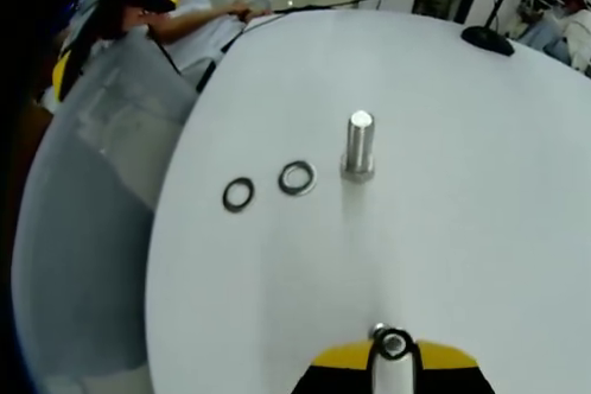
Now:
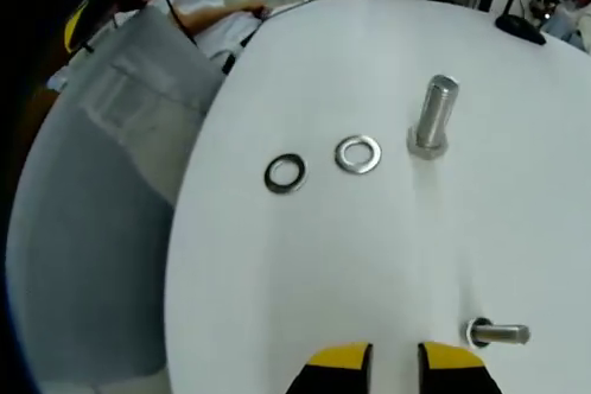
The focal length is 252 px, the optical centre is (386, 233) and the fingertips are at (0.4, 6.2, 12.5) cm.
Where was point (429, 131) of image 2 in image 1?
[356, 159]
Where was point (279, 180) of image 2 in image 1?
[233, 201]
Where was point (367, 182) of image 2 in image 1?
[303, 203]
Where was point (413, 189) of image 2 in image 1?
[341, 210]
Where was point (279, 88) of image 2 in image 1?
[240, 113]
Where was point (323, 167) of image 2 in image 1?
[269, 189]
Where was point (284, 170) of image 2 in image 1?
[237, 192]
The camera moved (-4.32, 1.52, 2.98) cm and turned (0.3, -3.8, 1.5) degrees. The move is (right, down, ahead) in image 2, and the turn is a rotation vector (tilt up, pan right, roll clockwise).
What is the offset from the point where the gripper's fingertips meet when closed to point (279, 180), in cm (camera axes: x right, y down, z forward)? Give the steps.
In image 1: (233, 201)
Lens distortion: noticeable, but triangulation still works here
Corrected for the turn = (233, 201) rotated by (-0.3, 3.8, -1.5) degrees = (254, 207)
Parallax in y = 207 - 180 = 27 px
Pixels from centre = 207 - 233 = -26 px
Depth = (focal length × move down - pixels from centre × move ahead) / parallax = (252 × 1.52 - (-26) × 2.98) / 27 = (383.04 - (-77.48)) / 27 = 460.52 / 27 = 17.1 cm
Right of the camera ≈ -7.9 cm
Down from the camera ≈ -3.9 cm
From the fingertips = (right, down, depth) - fingertips = (-7.9, -3.9, 17.1) - (0.4, 6.2, 12.5) = (-8.3, -10.1, 4.6) cm
Would closing now pinch that exact spot? no
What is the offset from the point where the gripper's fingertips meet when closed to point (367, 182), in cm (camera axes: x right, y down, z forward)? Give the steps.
In image 1: (303, 203)
Lens distortion: too large to triangulate
Depth ≈ 17.9 cm
Right of the camera = (x - centre x) × depth / focal length = (367 - 386) × 17.9 / 252 = -1.3 cm
Down from the camera = (y - centre y) × depth / focal length = (182 - 233) × 17.9 / 252 = -3.6 cm
From the fingertips = (right, down, depth) - fingertips = (-1.3, -3.6, 17.9) - (0.4, 6.2, 12.5) = (-1.7, -9.8, 5.4) cm
Would closing now pinch that exact spot? no
